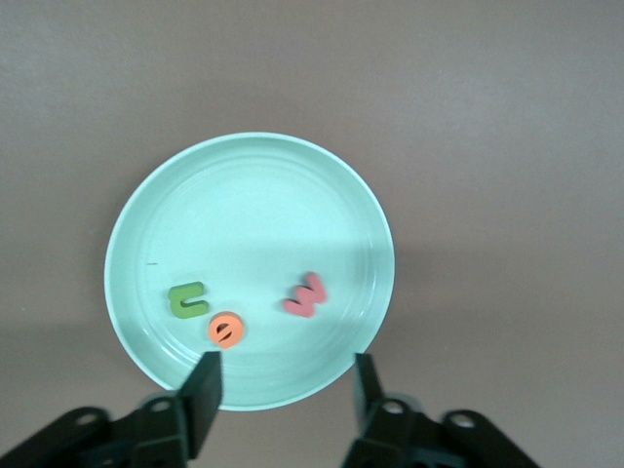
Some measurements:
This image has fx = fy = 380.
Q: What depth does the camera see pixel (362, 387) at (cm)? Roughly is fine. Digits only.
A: 13
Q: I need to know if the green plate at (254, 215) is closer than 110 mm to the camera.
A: no
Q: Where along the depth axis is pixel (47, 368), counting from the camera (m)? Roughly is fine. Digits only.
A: 0.26
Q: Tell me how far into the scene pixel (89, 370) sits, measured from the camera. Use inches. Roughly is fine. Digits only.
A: 11
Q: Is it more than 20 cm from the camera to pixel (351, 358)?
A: yes
